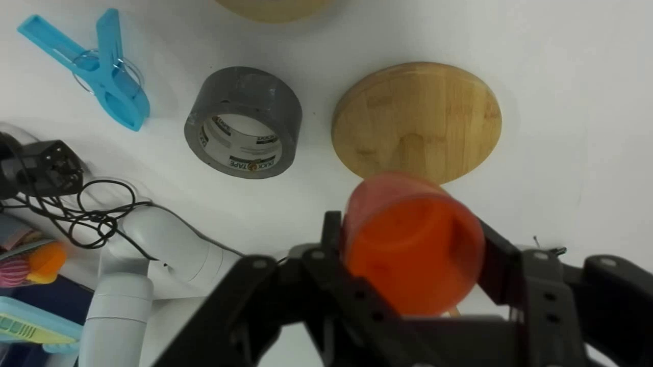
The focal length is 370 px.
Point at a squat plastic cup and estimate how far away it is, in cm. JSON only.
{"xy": [413, 250], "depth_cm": 17.2}
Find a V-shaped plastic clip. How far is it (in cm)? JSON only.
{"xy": [115, 87], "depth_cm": 33.3}
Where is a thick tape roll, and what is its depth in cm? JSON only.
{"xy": [252, 92], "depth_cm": 30.4}
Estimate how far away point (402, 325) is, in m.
0.08
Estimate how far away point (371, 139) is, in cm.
36.1
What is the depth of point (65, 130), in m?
0.42
